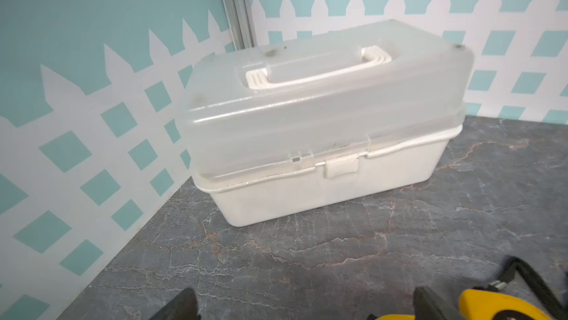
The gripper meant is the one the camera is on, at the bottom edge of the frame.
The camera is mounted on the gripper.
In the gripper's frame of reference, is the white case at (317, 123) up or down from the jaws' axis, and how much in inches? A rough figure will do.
From the hand camera's perspective, the white case is offset from the gripper centerline by 2 in up.
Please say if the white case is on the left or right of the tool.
The white case is positioned to the gripper's right.
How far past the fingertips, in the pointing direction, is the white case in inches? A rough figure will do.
Projected onto the approach axis, the distance from the fingertips to the white case comes to 5 in.
